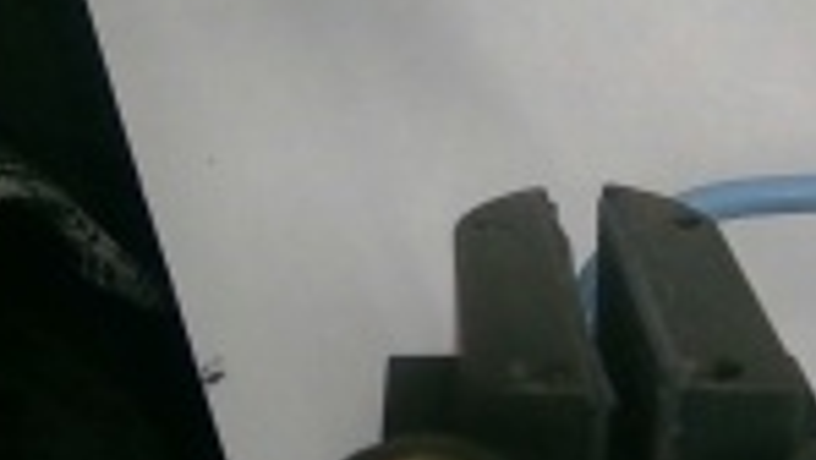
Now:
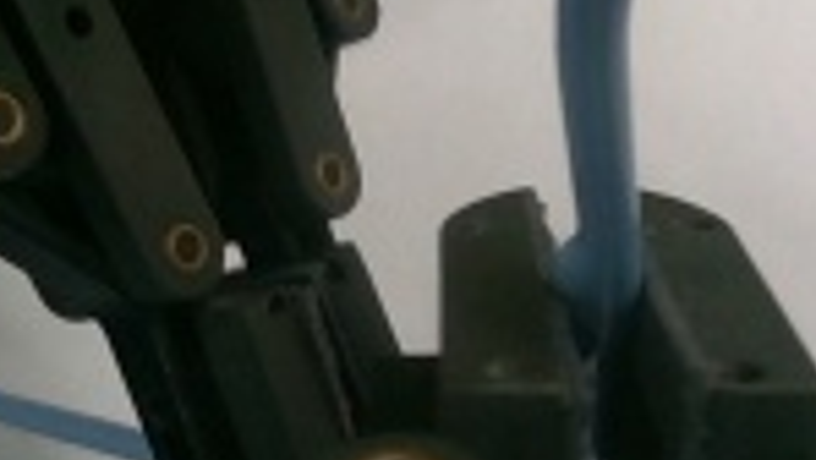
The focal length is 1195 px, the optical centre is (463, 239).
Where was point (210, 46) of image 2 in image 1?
out of view
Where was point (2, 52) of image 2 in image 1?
out of view
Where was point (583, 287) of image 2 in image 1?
on the gripper
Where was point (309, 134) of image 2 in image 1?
out of view
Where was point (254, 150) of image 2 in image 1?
out of view
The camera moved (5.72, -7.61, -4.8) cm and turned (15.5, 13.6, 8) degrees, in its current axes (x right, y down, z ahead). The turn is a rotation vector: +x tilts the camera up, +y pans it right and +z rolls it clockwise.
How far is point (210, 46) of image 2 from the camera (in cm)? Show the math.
Match in image 1: out of view, so can't triangulate
Depth ≈ 14.7 cm
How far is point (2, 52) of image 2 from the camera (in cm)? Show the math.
Match in image 1: out of view, so can't triangulate
Depth ≈ 12.1 cm
